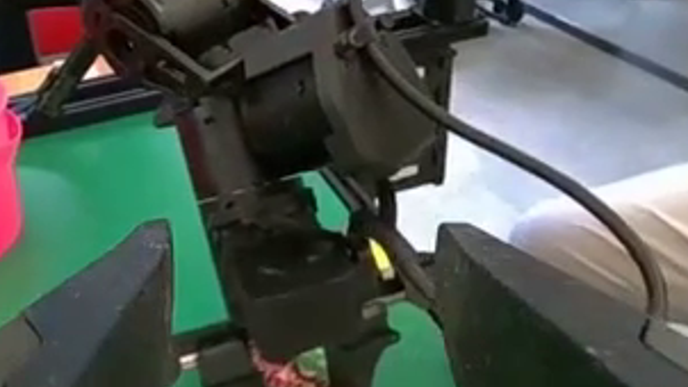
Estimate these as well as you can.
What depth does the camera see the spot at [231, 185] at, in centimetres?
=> 34.0 centimetres
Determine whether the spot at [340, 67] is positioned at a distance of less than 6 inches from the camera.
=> No
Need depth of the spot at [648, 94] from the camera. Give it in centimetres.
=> 247.3 centimetres
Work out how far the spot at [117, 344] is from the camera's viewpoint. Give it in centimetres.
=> 7.6 centimetres
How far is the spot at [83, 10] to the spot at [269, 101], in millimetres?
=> 114 millimetres
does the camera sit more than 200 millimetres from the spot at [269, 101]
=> Yes
